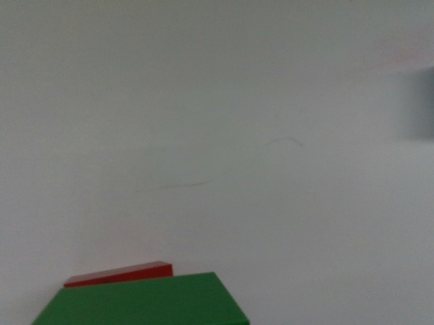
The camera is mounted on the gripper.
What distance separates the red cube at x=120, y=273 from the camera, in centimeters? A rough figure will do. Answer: About 22 centimeters.
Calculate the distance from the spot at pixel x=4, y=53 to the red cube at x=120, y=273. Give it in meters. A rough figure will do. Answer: About 0.14 meters.
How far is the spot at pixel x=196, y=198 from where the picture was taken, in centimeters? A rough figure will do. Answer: About 24 centimeters.
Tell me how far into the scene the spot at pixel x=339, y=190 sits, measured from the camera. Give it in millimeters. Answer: About 243 millimeters.
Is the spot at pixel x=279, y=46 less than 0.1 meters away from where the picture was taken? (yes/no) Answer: No.
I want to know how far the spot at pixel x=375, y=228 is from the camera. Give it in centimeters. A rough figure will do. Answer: About 24 centimeters.
